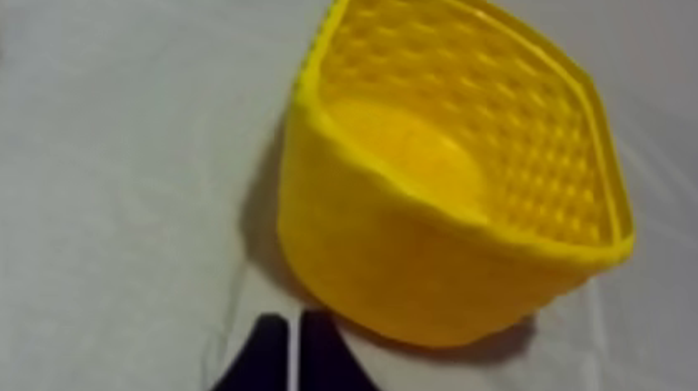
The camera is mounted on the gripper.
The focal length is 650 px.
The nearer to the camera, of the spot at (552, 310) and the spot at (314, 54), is the spot at (314, 54).
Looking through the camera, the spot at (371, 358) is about 325 mm away.
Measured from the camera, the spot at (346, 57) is 420 mm away.
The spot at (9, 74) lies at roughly 355 mm from the camera.
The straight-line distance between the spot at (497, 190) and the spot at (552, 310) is 95 mm.
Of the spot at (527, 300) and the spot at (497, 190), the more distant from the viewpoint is the spot at (497, 190).
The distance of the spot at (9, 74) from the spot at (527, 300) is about 325 mm.
